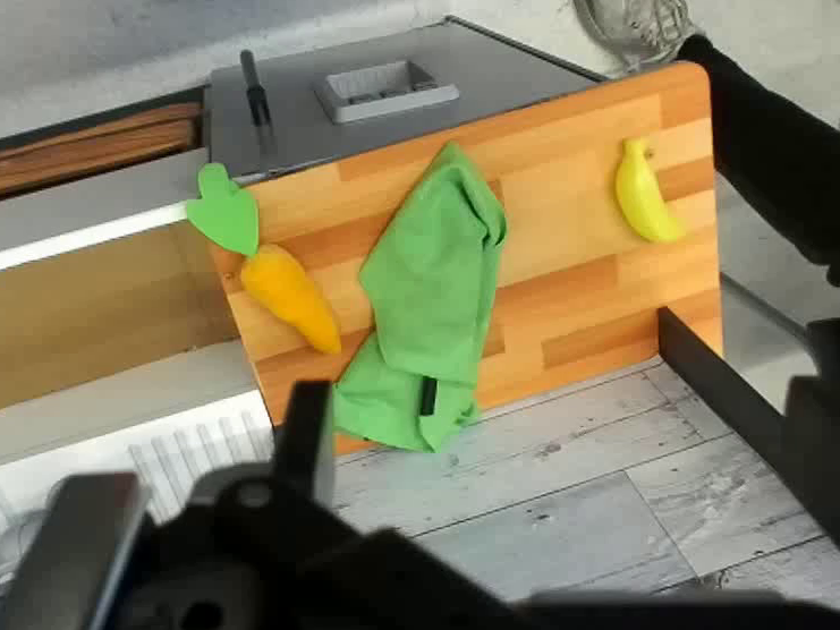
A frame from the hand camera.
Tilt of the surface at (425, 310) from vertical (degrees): 76 deg
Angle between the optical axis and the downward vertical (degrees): 27 deg
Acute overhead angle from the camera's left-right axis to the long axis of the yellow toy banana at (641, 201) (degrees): 59 deg
